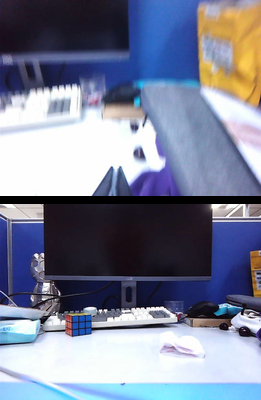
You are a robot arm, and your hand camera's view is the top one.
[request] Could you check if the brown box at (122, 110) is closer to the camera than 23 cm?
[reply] No.
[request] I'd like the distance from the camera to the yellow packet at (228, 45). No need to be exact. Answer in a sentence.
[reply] From the lens, the yellow packet at (228, 45) is about 47 cm away.
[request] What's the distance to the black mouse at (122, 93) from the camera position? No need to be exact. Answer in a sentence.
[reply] The black mouse at (122, 93) sits 52 cm from the camera.
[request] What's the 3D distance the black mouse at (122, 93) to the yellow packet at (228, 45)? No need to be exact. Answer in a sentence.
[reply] Measured point to point, the black mouse at (122, 93) and the yellow packet at (228, 45) are 30 cm apart.
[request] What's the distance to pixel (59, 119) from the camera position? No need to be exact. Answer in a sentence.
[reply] The distance from the camera to pixel (59, 119) comes out to 48 cm.
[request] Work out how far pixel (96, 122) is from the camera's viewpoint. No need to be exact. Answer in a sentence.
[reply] The camera is separated from pixel (96, 122) by 51 cm.
